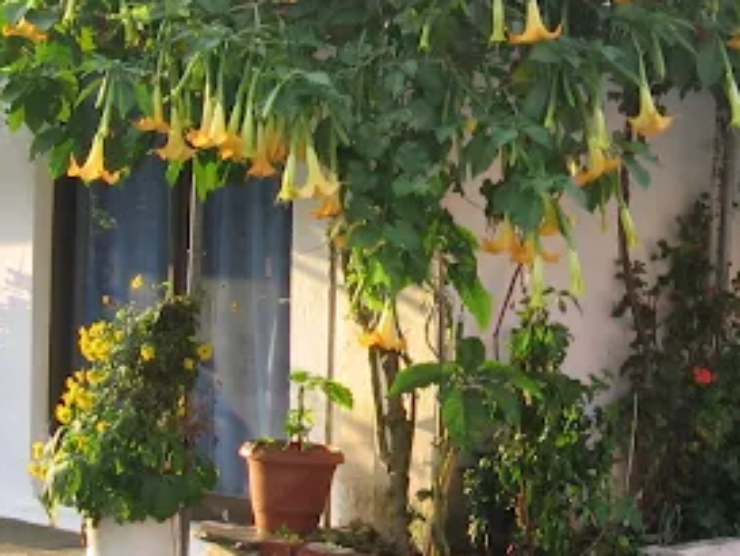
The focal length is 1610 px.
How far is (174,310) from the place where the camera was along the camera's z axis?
7.64 metres

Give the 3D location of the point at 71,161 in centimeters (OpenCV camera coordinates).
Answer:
(-136, -54, 760)

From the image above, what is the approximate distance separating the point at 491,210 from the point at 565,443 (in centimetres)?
122

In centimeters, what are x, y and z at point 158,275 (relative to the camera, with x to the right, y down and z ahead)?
(-124, -2, 976)

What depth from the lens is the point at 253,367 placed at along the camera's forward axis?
8.99m

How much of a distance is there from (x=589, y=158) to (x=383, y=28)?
998mm

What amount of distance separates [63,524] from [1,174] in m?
2.26

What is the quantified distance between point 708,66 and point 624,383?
2208mm

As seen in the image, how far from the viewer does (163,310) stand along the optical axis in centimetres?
763

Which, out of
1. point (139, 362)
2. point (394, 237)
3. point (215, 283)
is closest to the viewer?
point (394, 237)

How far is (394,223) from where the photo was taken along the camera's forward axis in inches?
243

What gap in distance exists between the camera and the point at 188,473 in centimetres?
754

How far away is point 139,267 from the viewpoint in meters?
9.90

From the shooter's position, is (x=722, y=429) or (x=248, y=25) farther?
(x=722, y=429)

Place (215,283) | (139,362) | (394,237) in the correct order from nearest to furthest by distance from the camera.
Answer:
(394,237) → (139,362) → (215,283)

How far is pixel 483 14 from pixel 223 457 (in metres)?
3.69

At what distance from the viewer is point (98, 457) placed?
731 centimetres

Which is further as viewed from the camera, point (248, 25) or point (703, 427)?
point (703, 427)

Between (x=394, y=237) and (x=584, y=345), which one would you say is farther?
(x=584, y=345)

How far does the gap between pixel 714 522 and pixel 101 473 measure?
313 centimetres

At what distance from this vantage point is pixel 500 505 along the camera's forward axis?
284 inches

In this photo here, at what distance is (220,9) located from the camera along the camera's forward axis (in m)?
6.56

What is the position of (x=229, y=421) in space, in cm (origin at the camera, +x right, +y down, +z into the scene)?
(-77, 80, 910)
